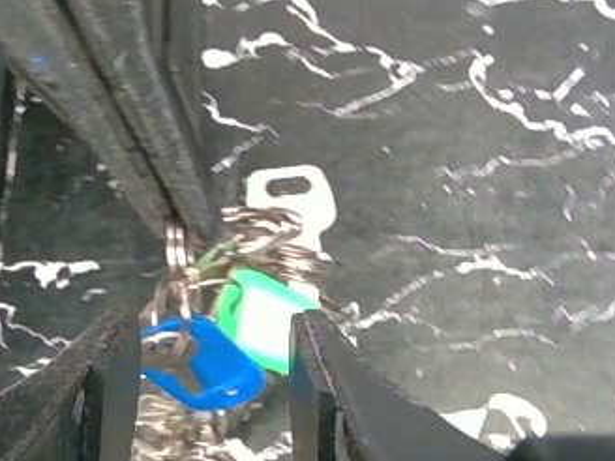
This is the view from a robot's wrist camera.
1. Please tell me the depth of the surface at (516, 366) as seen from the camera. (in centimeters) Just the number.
30.1
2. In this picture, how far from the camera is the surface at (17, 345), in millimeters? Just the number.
320
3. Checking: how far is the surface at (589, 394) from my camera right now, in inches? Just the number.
11.6
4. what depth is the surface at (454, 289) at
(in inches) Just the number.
12.3
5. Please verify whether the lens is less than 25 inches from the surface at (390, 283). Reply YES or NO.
YES
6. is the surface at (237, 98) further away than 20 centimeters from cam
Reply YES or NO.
YES
